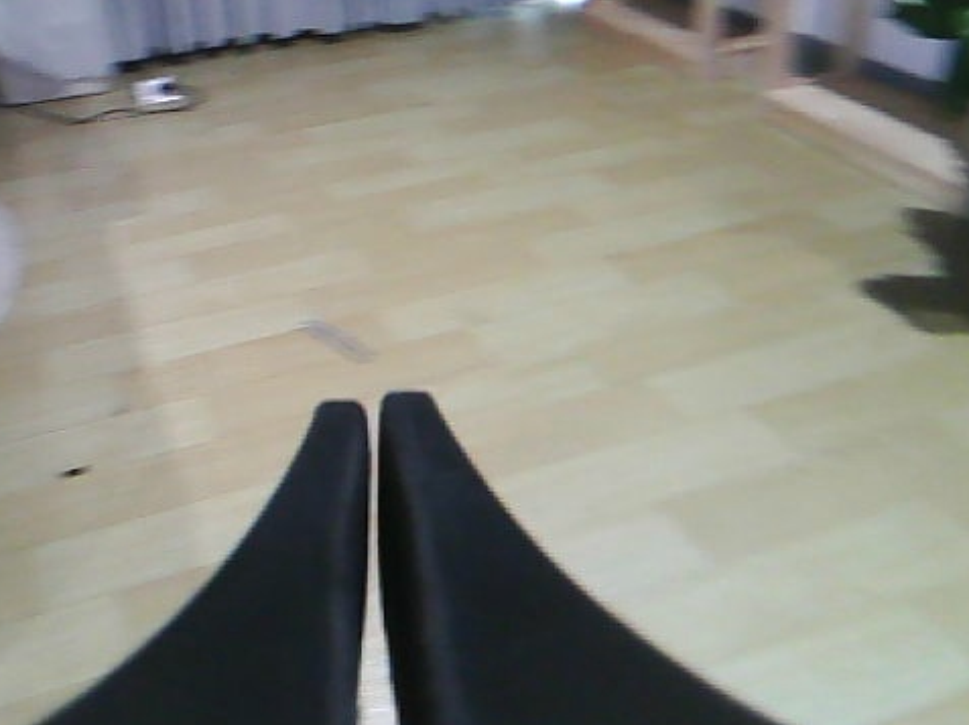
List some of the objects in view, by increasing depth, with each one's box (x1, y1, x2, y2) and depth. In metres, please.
- wooden shelf: [764, 83, 967, 207]; 2.205 m
- white power strip: [130, 75, 193, 110]; 3.009 m

